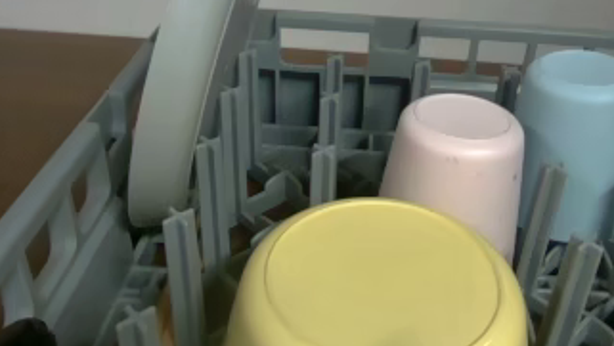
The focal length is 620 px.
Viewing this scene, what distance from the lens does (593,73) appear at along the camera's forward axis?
0.989 feet

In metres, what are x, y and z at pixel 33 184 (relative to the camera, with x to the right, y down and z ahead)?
(-0.106, 0.004, 0.250)

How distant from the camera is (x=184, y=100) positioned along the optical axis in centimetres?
26.1

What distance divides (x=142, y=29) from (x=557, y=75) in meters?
0.453

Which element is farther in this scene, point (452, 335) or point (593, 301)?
point (593, 301)

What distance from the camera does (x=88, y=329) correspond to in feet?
0.930

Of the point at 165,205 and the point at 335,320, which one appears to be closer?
the point at 335,320

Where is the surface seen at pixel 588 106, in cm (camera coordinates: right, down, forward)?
(13.6, -3.2, 28.9)

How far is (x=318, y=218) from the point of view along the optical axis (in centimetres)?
23.6

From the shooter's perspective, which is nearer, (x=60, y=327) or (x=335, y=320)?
(x=335, y=320)

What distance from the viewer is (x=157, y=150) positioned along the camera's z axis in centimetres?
26.6

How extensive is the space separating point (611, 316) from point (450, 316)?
0.535ft

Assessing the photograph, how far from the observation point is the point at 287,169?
16.49 inches

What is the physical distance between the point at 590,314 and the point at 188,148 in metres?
0.208

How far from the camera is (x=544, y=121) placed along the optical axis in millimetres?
301

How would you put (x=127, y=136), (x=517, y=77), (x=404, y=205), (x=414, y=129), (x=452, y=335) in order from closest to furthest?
1. (x=452, y=335)
2. (x=404, y=205)
3. (x=414, y=129)
4. (x=127, y=136)
5. (x=517, y=77)

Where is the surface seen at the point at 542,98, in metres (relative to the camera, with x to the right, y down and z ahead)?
(0.117, -0.037, 0.300)

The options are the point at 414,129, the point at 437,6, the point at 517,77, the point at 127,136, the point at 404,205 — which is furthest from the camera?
the point at 437,6

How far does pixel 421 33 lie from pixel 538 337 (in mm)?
216

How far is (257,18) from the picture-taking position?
421mm

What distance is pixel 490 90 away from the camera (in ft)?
1.385

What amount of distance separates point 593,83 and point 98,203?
24.4 cm

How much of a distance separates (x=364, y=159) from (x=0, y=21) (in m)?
0.444
